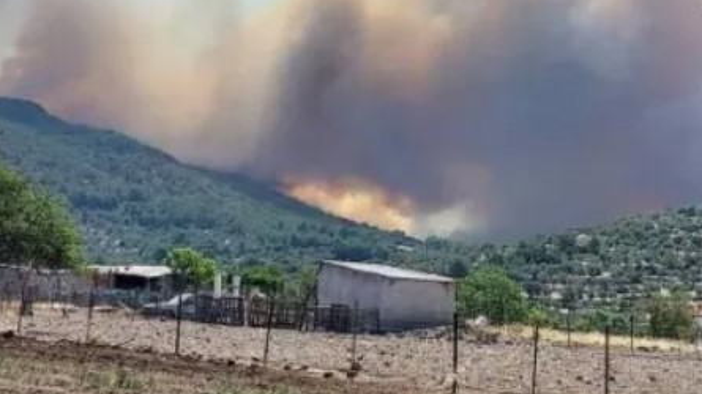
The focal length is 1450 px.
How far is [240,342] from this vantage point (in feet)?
186

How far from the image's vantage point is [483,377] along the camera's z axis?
1670 inches

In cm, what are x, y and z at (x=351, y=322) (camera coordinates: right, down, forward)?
(3, 679, 7861)

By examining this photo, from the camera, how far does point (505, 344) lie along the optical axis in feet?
212

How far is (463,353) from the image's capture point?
55.3 meters

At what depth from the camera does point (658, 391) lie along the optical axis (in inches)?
1594

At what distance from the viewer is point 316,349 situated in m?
54.4

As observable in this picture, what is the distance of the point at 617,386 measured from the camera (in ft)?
136

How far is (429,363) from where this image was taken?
4763 centimetres

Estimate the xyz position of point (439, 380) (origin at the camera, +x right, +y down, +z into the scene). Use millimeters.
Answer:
(2405, 4982, 39226)

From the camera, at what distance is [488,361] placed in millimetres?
50667
